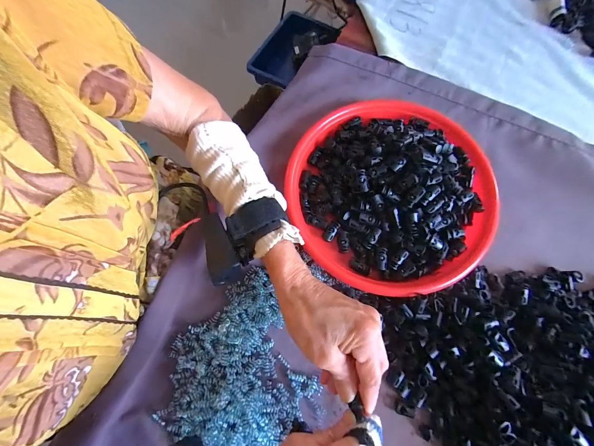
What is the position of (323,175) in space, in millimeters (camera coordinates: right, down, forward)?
(35, -63, 371)

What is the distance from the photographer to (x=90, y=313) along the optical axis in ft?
0.72

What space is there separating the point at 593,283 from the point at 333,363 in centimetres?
34.4

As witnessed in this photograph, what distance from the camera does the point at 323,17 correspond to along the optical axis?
0.90 meters

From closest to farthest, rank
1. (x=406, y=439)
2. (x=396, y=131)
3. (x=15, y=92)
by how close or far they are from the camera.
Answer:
(x=15, y=92)
(x=406, y=439)
(x=396, y=131)

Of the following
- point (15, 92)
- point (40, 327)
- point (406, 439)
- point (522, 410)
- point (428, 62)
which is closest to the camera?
point (15, 92)

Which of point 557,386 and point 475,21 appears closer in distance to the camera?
point 557,386

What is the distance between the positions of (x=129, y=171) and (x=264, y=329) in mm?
216

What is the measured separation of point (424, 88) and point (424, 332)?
0.34 meters

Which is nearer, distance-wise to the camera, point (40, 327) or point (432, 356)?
point (40, 327)

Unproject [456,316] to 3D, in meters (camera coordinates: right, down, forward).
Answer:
(0.175, 0.102, 0.308)

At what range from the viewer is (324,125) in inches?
15.06

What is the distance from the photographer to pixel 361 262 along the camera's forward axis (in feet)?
1.13

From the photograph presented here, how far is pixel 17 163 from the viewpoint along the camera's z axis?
140mm

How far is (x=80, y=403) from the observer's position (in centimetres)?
25.4

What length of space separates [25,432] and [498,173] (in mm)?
540

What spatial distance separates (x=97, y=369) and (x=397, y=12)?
63.7 centimetres

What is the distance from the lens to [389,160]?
0.34 m

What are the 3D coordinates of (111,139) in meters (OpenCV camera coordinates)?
(-0.143, -0.064, 0.216)

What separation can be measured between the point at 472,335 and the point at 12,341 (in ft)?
1.25

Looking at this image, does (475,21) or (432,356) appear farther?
(475,21)

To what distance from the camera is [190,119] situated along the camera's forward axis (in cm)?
27.2

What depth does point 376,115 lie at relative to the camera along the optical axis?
393 mm
